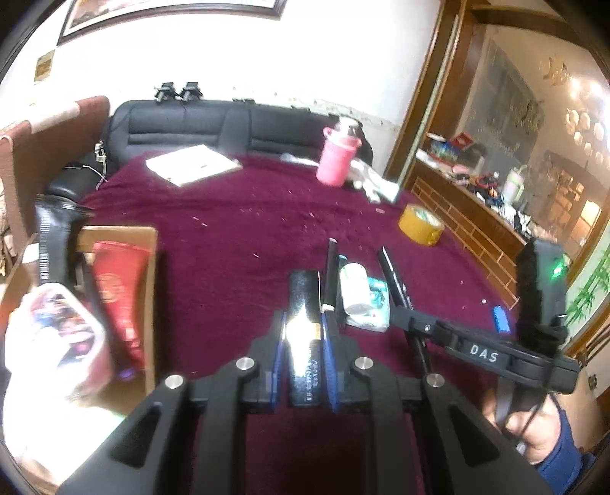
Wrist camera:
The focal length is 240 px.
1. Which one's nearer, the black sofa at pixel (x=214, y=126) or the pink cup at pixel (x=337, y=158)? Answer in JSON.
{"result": "pink cup"}
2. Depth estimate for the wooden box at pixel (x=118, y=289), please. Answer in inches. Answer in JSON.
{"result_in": 6.6}
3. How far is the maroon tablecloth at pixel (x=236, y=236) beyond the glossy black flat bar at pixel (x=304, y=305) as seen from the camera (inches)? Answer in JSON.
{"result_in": 8.6}
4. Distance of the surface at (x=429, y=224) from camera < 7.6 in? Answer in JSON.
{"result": false}
